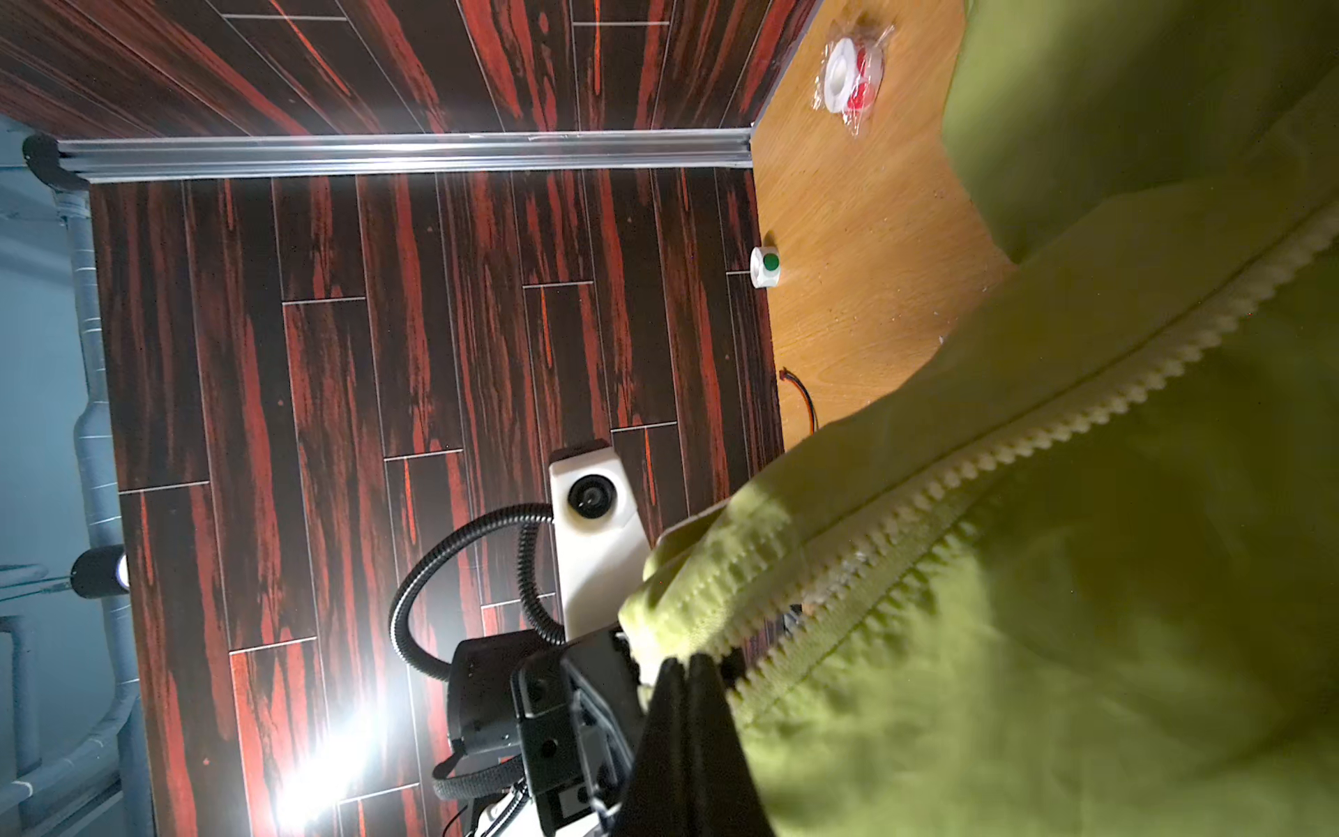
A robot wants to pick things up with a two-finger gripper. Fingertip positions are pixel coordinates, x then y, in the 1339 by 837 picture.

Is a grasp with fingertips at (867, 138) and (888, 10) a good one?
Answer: No

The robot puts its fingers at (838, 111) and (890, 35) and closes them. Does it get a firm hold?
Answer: Yes

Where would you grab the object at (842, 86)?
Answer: [[851, 139], [871, 18]]

